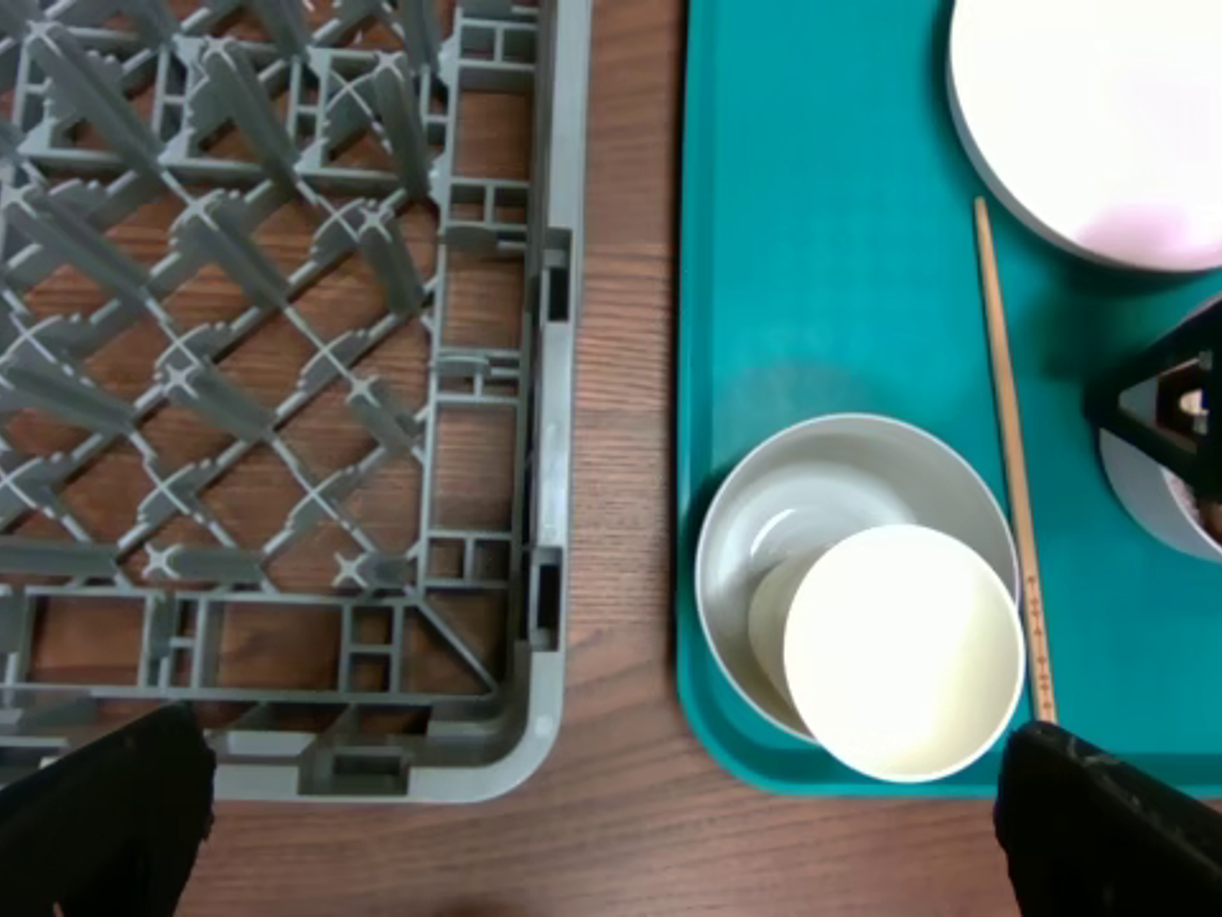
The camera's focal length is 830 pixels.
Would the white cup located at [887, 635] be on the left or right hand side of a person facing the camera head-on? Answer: left
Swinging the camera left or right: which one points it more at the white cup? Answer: right
